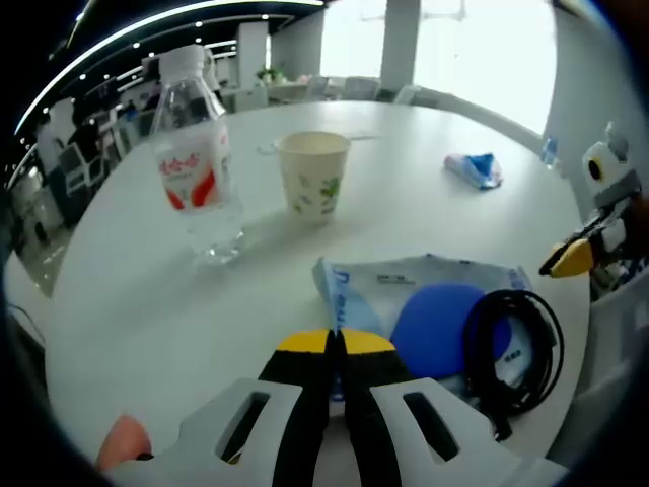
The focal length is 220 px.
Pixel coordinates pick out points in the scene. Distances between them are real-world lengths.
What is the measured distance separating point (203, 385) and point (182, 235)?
162mm

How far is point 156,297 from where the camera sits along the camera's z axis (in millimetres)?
138

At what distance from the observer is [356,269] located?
0.529 feet

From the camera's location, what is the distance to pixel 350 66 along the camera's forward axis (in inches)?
112.89

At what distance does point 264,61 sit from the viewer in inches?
148.94

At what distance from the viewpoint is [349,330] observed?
99 millimetres

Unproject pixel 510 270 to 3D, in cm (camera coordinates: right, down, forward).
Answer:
(18.4, 3.4, 16.6)

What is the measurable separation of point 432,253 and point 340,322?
0.409 feet

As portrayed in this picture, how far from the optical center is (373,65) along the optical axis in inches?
98.53

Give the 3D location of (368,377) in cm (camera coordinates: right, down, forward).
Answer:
(1.2, 5.0, 6.4)

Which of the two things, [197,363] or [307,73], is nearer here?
[197,363]

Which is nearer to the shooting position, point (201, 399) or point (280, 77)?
point (201, 399)

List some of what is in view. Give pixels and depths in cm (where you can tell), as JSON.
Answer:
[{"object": "blue packet", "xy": [474, 168], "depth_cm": 32.1}, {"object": "water bottle", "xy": [199, 162]}, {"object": "paper cup", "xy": [313, 174], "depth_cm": 17.4}, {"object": "plastic bag", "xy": [426, 294], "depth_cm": 14.5}]

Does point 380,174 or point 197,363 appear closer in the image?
point 197,363

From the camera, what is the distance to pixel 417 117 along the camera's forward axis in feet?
2.718

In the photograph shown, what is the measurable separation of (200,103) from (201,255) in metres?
0.133

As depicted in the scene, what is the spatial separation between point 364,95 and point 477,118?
1.338m

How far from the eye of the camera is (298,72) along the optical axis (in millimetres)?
4039
